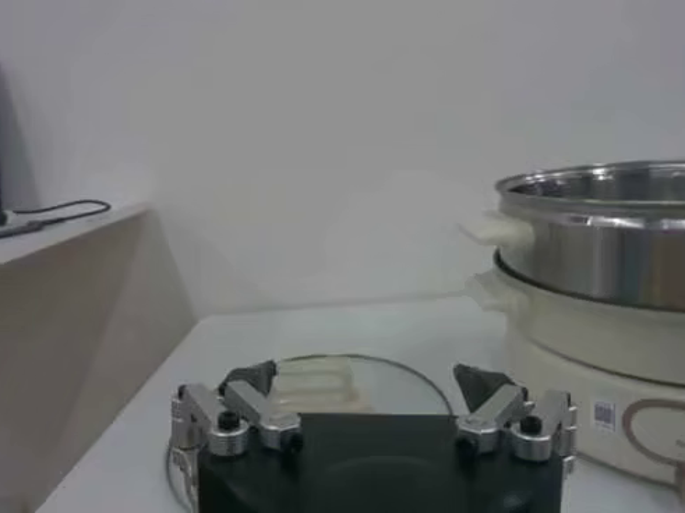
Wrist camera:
The spot at column 249, row 364 sits 605 millimeters from the camera.
The spot at column 653, row 99 lies at roughly 664 millimeters from the camera.
The spot at column 304, row 220 sits 767 millimeters from the camera.
In camera coordinates, the spot at column 334, row 276 has a depth of 786 millimeters.
The distance of the spot at column 653, row 99 from the spot at column 303, row 188 is about 544 millimeters.
The distance from the camera to the spot at column 387, row 294 comes out to 780 millimeters.
The distance from the camera to the spot at column 303, row 188 comes out to 755 millimeters.
